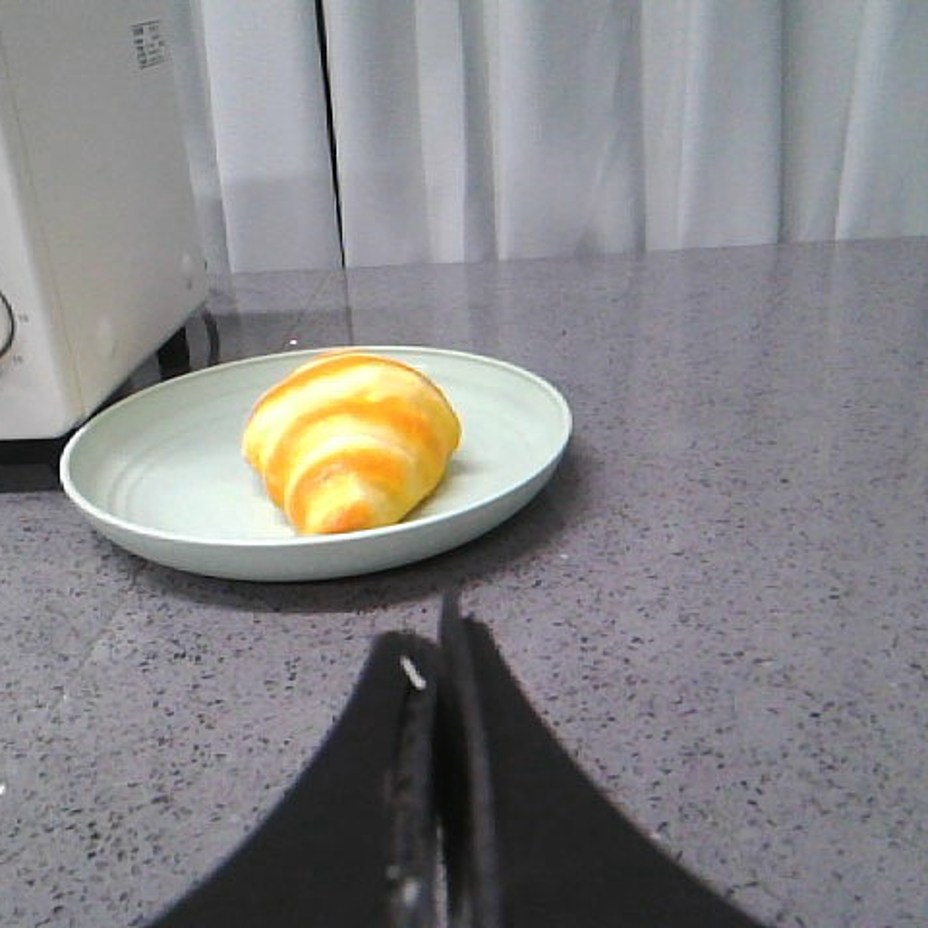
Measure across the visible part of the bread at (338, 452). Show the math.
Real span ~ 7.5 cm
Edge pixels: (272, 502), (431, 382)
Apparent span = sqrt((431 - 272)**2 + (502 - 382)**2) = 199 px
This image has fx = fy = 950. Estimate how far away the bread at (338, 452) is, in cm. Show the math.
Depth = focal length * real span / apparent span = 950 * 7.5 / 199 = 35.8 cm
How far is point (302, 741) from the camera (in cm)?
24.6
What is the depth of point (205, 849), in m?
0.216
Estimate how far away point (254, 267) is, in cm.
75.7
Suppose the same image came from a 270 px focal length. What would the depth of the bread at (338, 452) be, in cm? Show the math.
Depth = focal length * real span / apparent span = 270 * 7.5 / 199 = 10.2 cm
